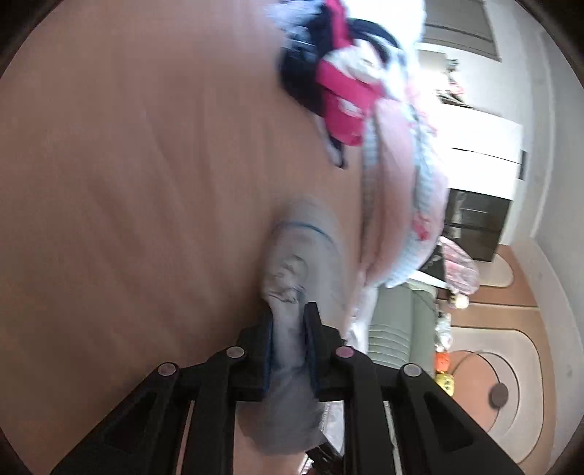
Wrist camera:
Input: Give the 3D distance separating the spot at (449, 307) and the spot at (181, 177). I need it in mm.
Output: Around 1930 millimetres, point to point.
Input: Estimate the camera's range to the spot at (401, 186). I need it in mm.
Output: The spot at (401, 186) sits about 630 millimetres away.
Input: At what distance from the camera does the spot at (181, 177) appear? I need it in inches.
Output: The spot at (181, 177) sits about 3.7 inches away.
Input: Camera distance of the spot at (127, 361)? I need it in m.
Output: 0.070 metres or so.
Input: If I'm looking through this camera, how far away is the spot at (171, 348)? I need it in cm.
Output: Depth: 9.4 centimetres.
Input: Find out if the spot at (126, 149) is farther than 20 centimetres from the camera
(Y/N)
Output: N.
